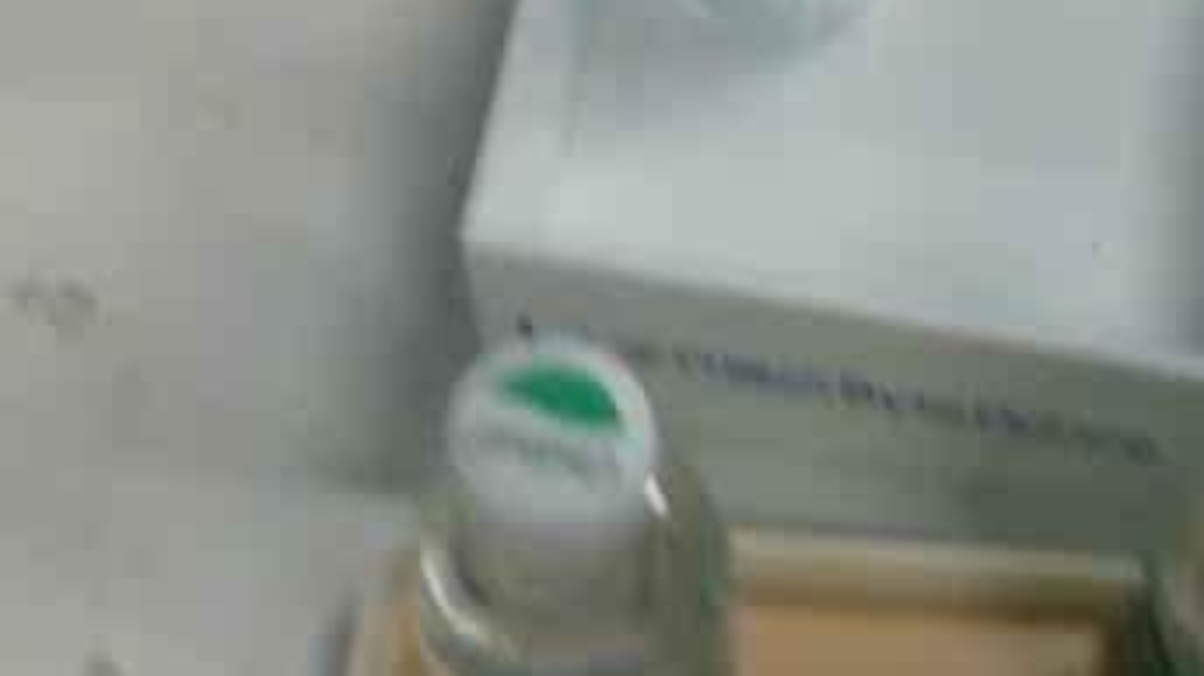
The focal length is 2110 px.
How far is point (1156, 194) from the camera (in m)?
0.55
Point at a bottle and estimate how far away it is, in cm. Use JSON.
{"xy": [575, 597], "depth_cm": 32.7}
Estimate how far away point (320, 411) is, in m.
0.52
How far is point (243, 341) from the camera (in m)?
0.53
